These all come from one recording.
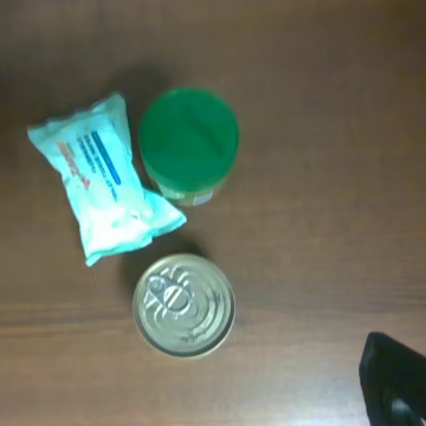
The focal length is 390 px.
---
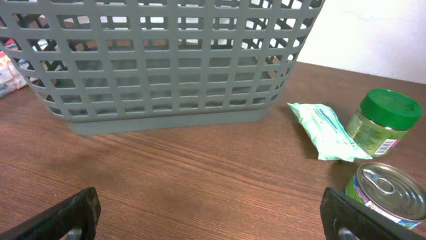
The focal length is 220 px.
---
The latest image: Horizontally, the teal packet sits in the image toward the right.
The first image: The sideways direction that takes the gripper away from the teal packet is right.
